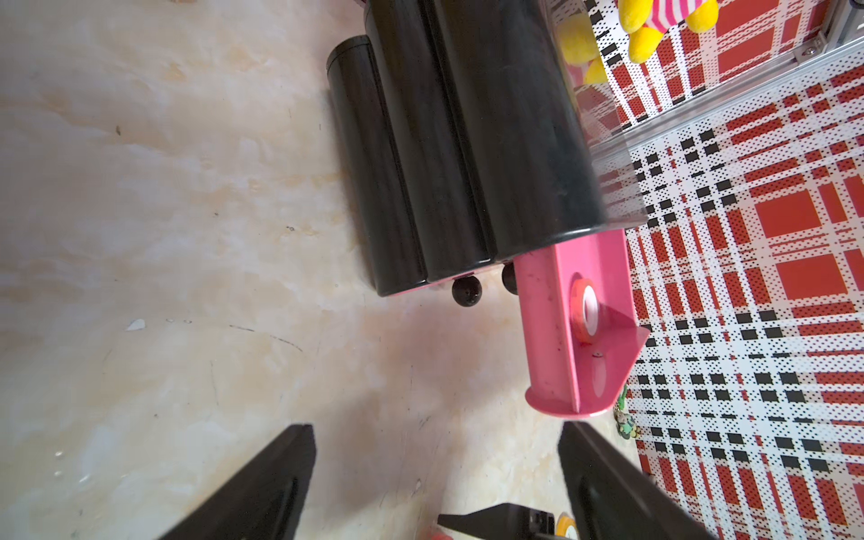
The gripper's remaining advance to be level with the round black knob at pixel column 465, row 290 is 19 cm.
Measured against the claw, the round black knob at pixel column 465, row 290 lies right.
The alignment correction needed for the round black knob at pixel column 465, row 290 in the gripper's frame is 3 cm to the right and 7 cm down.
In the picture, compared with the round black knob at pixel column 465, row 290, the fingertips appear lower.
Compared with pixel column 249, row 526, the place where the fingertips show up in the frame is higher.
